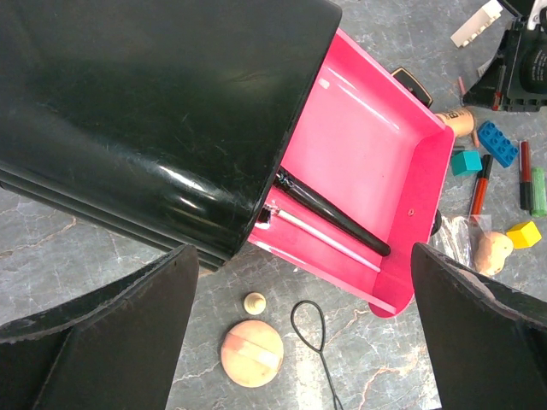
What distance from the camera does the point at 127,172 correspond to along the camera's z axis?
197 mm

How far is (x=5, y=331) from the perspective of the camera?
7.5 cm

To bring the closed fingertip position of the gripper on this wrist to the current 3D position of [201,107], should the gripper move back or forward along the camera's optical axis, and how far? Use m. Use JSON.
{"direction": "forward", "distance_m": 0.057}

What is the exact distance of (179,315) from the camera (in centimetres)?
13.0

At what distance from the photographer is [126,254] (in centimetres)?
35.4

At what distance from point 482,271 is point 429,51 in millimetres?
306

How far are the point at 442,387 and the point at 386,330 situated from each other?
0.990 feet

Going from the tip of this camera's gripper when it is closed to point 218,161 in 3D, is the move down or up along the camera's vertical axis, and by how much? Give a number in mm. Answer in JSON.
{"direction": "up", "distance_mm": 42}

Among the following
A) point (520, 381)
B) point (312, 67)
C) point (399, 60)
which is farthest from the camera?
point (399, 60)

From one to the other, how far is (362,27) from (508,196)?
302 mm

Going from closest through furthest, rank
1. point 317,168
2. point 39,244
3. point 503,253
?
point 317,168
point 39,244
point 503,253

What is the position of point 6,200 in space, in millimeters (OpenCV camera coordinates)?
(-232, -4, 343)

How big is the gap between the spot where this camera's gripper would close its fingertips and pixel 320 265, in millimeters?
127

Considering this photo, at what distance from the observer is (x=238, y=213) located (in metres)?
0.20

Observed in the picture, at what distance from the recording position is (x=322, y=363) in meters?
0.37

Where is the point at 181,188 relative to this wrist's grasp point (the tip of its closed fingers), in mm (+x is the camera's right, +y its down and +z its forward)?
(-59, -28, 49)

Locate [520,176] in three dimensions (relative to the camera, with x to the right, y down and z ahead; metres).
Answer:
(0.346, -0.040, 0.484)

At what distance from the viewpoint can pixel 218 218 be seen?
0.667 feet

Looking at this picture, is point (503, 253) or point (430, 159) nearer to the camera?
point (430, 159)

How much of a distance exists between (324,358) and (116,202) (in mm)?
266

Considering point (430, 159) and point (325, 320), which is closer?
point (430, 159)

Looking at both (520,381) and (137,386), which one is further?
(137,386)

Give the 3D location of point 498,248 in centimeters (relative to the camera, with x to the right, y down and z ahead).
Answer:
(26.5, 5.1, 40.9)

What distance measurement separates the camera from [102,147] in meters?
0.19

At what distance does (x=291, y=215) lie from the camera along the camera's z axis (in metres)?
0.26

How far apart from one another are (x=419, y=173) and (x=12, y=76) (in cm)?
28.4

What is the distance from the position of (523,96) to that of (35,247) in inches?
20.32
